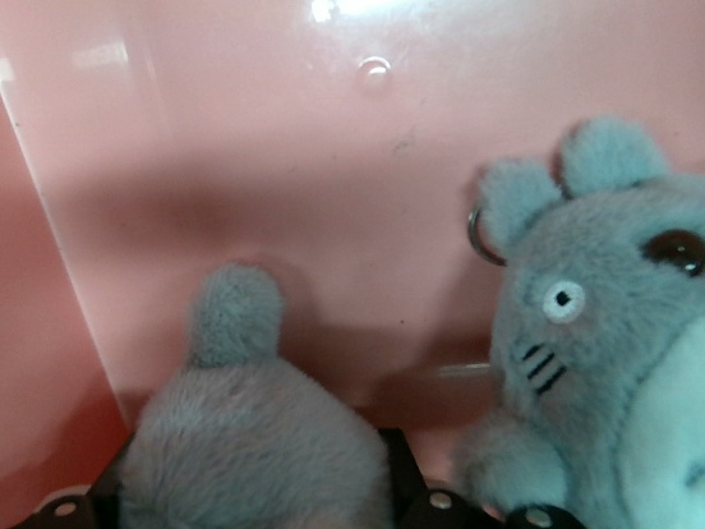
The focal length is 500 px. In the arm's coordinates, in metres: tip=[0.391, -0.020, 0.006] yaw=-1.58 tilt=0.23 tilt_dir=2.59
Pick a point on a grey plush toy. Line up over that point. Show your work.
Grey plush toy: at (252, 451)
Spot straight below the gripper: (271, 428)
Offset right in the picture ≈ 0.006 m (as if seen from straight overhead; perspective puts the point's pixel left of the landing spot)
Offset up in the picture ≈ 0.035 m (as if seen from straight overhead; perspective puts the point's pixel below the landing spot)
Picture right, in the arm's axes = (cos(yaw), sin(yaw)) = (cos(-1.58), sin(-1.58)) = (-0.009, -1.000)
Picture up, in the arm's axes = (-sin(yaw), cos(yaw)) = (1.000, -0.009)
Move = offset right * picture right + offset up * picture up = 0.006 * (-0.009, -1.000) + 0.035 * (1.000, -0.009) = (0.035, -0.006) m
Goal = tip + move = (0.391, -0.020) + (0.035, -0.006) = (0.426, -0.026) m
Distance to move = sqrt(0.035^2 + (-0.006)^2) = 0.036 m
Lined up to begin with (within 0.02 m)? 0.036 >= 0.02, so no
